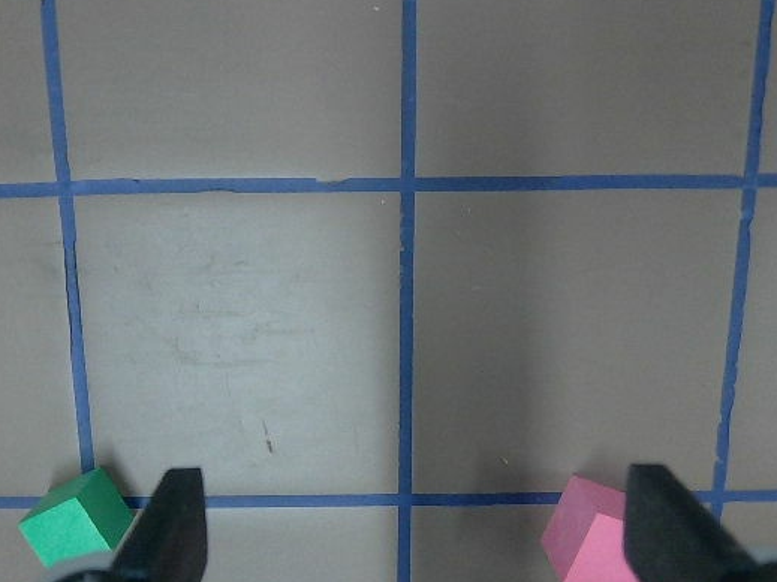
Along the approach direction, how far is the green cube past the fingertips? Measure in meters.
Answer:
0.287 metres in the pointing direction.
how far should the hand go to the side and up or down to be in front of the green cube
Measure in meters.
Answer:
Move the gripper 0.209 metres left and 0.167 metres down.
